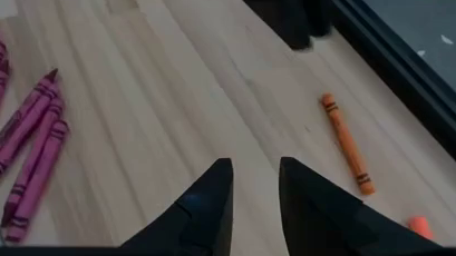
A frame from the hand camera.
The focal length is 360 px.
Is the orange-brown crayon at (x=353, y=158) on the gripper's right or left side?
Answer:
Right.
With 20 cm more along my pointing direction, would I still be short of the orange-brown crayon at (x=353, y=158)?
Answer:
No.
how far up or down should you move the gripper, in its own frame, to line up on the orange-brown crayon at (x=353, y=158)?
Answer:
Down 6.7 cm.
